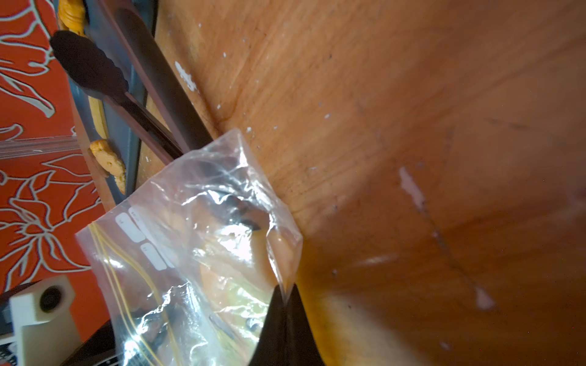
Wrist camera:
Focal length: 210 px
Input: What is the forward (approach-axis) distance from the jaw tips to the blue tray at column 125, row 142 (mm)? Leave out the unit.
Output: 183
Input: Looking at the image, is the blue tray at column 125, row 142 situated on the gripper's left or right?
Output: left
